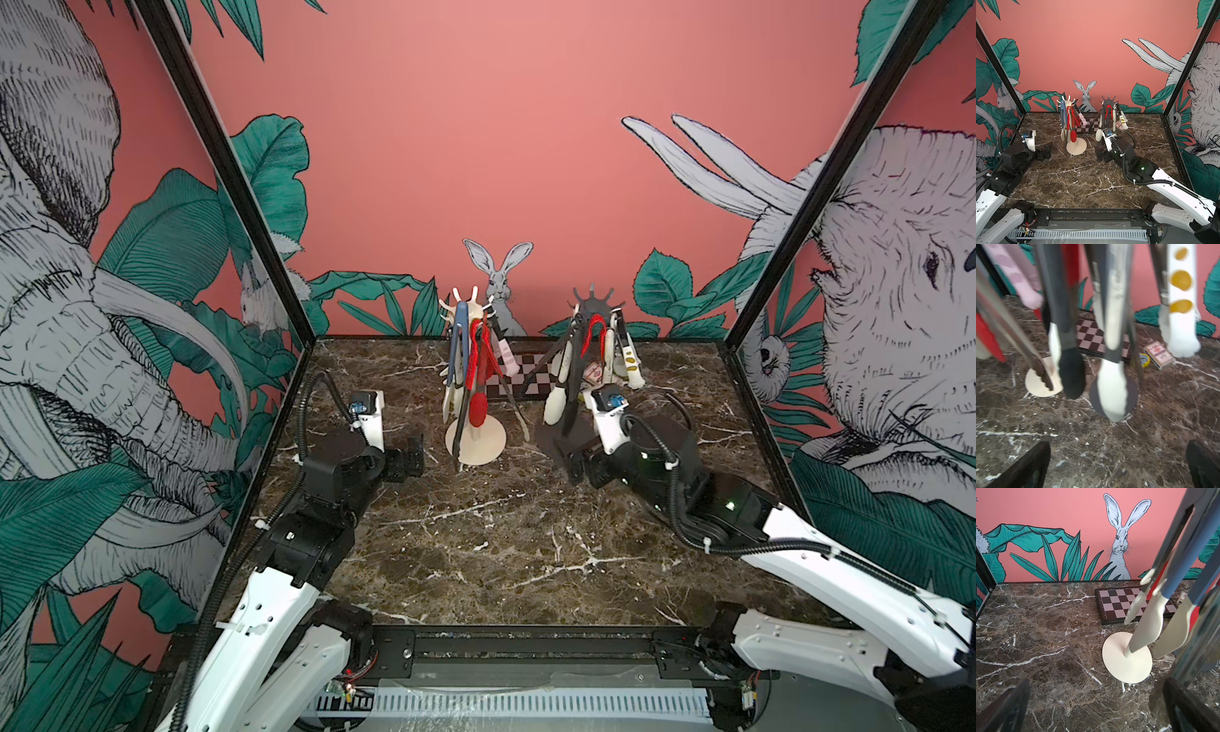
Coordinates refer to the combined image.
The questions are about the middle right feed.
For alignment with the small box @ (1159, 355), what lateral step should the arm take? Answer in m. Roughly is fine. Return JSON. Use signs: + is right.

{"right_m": 0.14}

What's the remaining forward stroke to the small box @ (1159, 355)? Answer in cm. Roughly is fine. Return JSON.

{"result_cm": 36}

